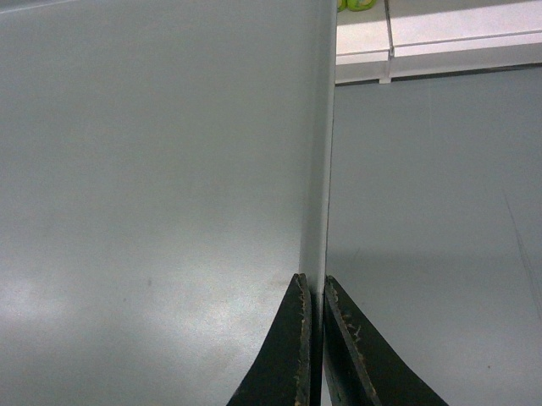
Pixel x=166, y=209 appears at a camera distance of 13 centimeters.
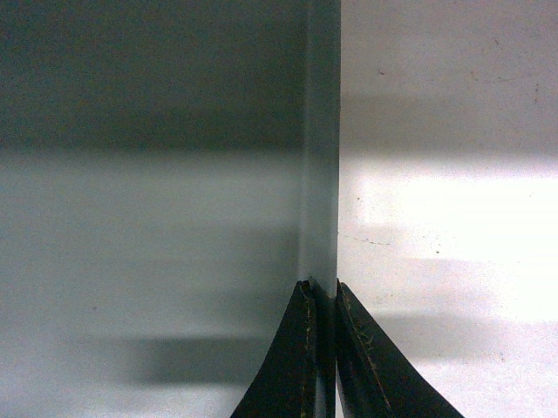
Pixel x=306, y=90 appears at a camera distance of 12 centimeters.
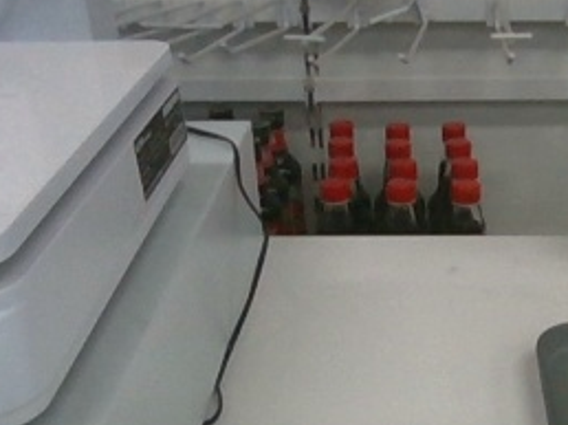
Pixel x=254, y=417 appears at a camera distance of 53 centimeters.
